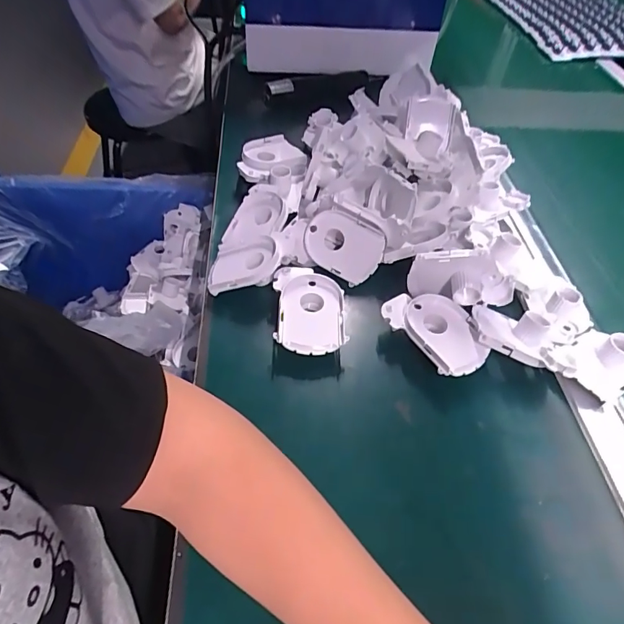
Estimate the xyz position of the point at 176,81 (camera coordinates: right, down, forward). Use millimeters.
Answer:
(-308, -523, 1015)

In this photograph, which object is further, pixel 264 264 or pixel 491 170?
pixel 491 170

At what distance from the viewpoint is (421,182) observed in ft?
1.748

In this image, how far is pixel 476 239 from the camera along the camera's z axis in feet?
1.708

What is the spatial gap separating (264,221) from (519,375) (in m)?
0.319

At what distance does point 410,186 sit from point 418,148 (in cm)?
12.0

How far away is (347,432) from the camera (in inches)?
15.46

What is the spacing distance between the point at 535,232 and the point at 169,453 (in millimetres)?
523

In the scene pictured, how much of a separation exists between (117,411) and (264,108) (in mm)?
600

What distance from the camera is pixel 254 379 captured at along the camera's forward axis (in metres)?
0.430

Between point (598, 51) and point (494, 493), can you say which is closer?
point (494, 493)

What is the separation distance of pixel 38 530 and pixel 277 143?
528mm

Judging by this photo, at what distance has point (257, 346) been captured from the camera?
1.462 ft

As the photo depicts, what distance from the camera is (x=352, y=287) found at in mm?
495

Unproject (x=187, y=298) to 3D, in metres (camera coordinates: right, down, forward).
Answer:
(-0.210, -0.024, 0.757)

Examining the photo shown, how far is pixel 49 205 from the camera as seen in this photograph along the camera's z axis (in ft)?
2.583

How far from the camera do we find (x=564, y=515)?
0.346 meters

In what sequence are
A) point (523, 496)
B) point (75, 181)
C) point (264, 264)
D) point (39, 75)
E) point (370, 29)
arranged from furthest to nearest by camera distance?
point (39, 75), point (75, 181), point (370, 29), point (264, 264), point (523, 496)

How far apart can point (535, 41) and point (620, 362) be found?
77.5 centimetres

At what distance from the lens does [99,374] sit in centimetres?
23.8

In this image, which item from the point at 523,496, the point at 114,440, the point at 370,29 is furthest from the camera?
the point at 370,29

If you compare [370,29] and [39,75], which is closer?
[370,29]

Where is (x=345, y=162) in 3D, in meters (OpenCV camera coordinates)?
(0.042, -0.186, 0.556)
